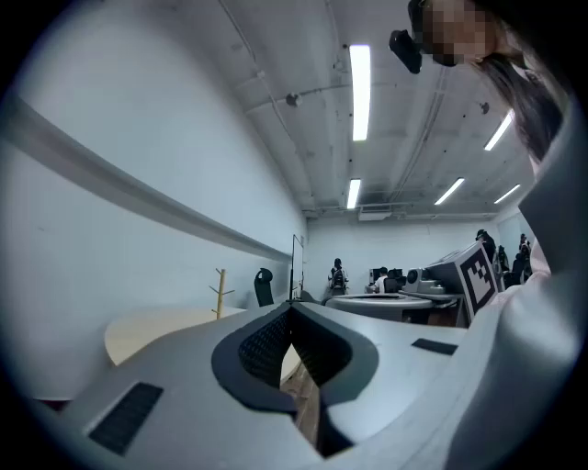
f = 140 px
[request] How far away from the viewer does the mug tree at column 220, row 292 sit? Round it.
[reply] Roughly 61 centimetres
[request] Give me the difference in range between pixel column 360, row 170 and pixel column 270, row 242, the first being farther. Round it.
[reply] Roughly 70 centimetres
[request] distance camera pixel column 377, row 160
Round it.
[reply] Roughly 255 centimetres
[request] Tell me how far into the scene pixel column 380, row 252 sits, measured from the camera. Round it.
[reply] Roughly 391 centimetres
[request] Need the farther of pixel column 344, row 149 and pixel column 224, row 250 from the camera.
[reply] Pixel column 344, row 149
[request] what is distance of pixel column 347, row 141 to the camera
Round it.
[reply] Roughly 220 centimetres
